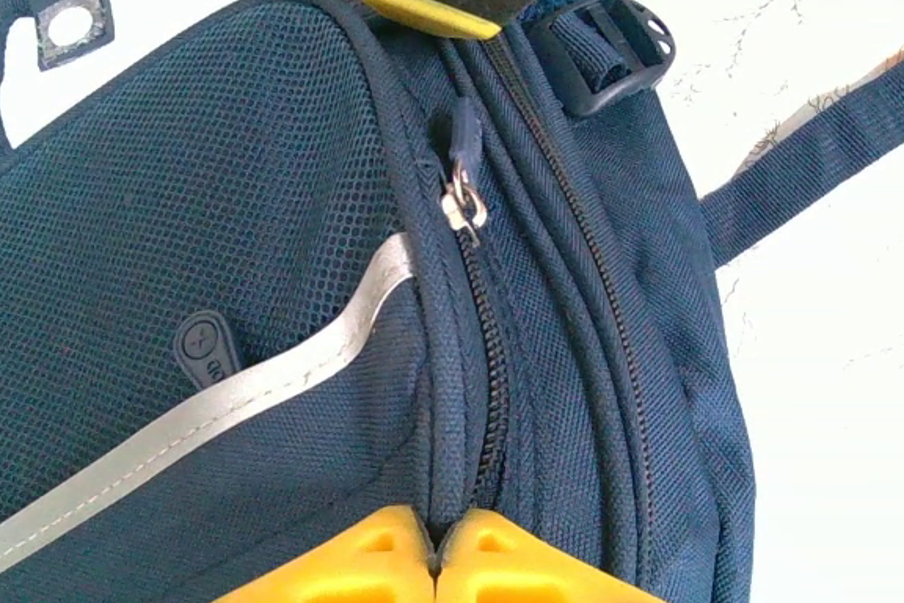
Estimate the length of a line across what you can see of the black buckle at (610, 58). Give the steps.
Physical size ≈ 2.8 cm
Opposite edges: (585, 2), (627, 95)
Size in pixels = √((627 - 585)² + (95 - 2)²) = 102 px
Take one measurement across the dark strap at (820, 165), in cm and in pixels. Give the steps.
Physical size ≈ 2.3 cm
Opposite edges: (797, 131), (834, 185)
Size in pixels = √((834 - 797)² + (185 - 131)²) = 65 px
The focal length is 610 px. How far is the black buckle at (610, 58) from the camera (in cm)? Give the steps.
Depth = focal length × physical size / size in pixels = 610 × 2.8 / 102 = 16.7 cm
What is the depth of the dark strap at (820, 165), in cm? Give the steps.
Depth = focal length × physical size / size in pixels = 610 × 2.3 / 65 = 21.6 cm
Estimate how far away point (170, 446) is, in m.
0.128
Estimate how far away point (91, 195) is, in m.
0.149
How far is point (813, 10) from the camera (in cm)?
22.2
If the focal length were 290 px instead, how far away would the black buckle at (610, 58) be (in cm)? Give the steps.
Depth = focal length × physical size / size in pixels = 290 × 2.8 / 102 = 8.0 cm
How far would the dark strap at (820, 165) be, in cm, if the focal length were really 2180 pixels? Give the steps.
Depth = focal length × physical size / size in pixels = 2180 × 2.3 / 65 = 77.1 cm
